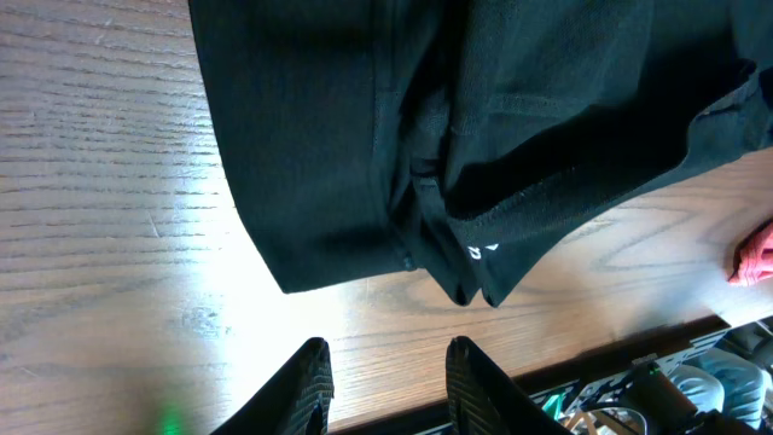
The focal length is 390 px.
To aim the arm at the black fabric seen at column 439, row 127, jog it 21 millimetres right and 33 millimetres up.
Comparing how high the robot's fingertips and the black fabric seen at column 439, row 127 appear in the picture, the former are lower.
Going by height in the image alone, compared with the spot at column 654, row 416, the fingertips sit higher.
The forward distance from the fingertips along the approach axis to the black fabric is 97 millimetres.
